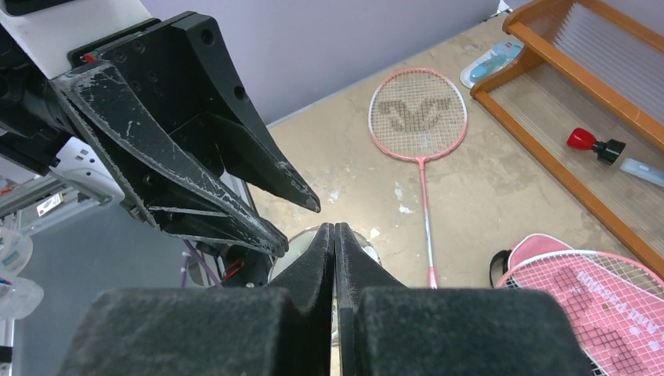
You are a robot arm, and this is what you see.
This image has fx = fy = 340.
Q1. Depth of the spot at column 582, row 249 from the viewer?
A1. Close to 0.531 m.

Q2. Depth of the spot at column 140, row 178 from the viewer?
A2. Close to 0.176 m.

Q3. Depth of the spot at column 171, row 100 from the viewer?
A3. Close to 0.184 m.

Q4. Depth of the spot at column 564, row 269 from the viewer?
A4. Close to 0.498 m.

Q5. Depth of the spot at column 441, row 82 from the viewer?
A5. Close to 0.732 m.

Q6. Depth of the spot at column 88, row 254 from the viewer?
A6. Close to 0.695 m.

